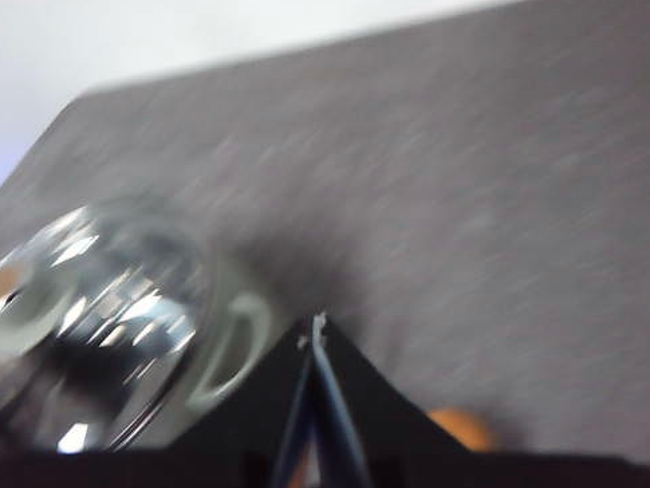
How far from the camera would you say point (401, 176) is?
58.1 centimetres

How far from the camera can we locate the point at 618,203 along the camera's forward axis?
464 mm

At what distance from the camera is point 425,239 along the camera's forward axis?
521 millimetres

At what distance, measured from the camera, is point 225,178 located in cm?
70.3

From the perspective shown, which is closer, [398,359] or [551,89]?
[398,359]

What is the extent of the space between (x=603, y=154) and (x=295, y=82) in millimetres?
411

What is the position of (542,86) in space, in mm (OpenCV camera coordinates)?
(208, -151, 579)

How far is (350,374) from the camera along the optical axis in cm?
10.2

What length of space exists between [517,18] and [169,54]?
1.761ft

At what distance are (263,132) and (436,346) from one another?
38.8cm

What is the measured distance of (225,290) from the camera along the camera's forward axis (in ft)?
1.286

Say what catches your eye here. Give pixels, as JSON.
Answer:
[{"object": "potato", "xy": [460, 427]}, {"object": "lid", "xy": [77, 321]}]

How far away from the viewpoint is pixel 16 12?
95.6 centimetres

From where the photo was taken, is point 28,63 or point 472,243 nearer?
point 472,243

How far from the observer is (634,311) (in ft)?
1.338

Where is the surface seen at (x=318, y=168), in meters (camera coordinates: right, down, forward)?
(-0.007, -0.081, 0.643)

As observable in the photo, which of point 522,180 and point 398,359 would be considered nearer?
point 398,359

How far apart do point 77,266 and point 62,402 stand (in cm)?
11.1
